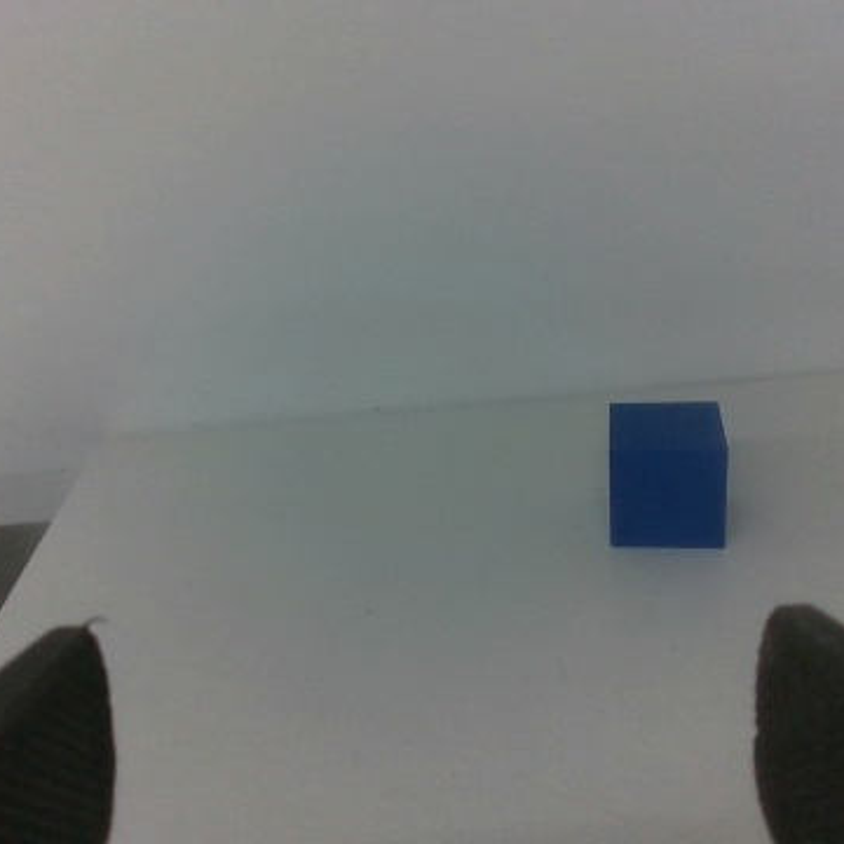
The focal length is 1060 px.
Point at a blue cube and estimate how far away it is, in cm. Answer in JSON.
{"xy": [666, 437], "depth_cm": 47.7}
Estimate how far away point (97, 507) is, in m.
0.592
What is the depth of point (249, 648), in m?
0.456
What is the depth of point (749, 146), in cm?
59.5
